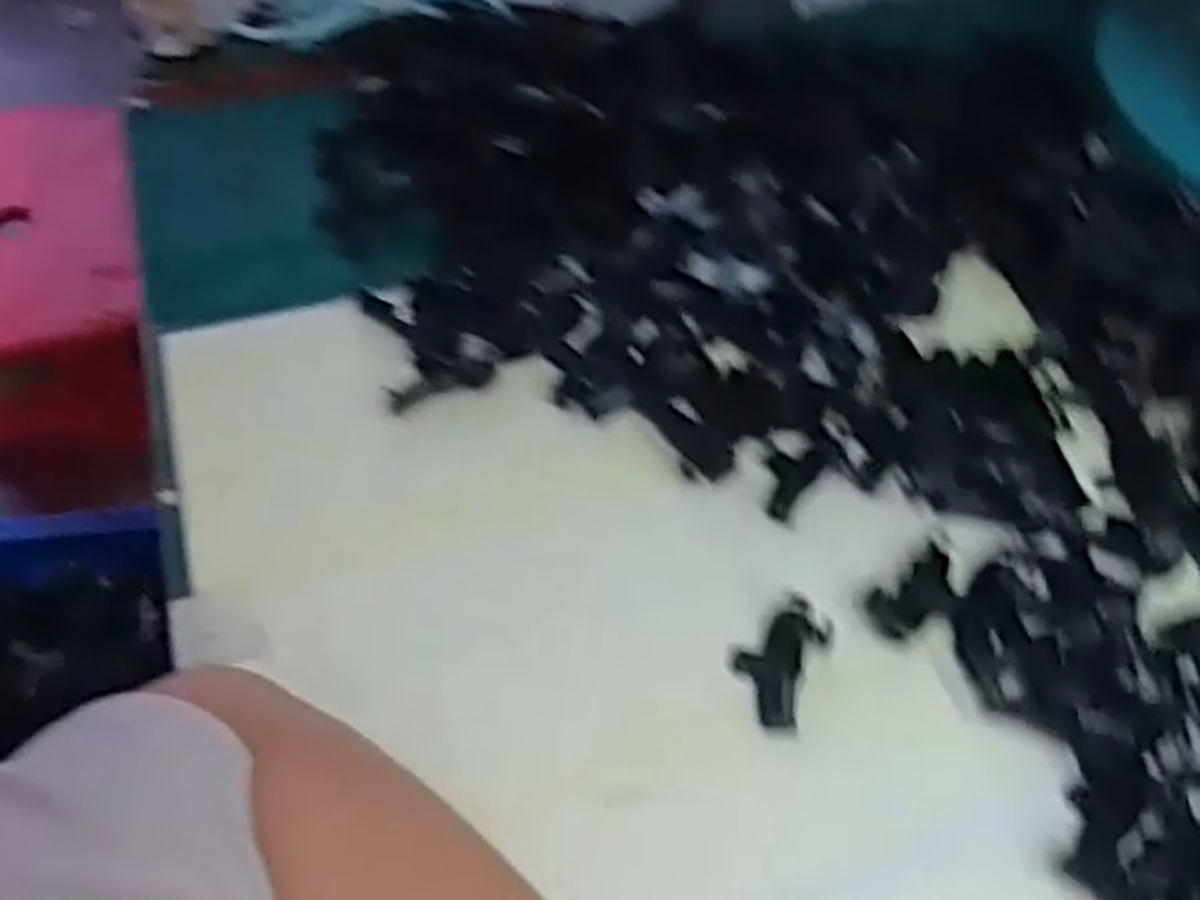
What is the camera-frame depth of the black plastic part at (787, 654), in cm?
36.4
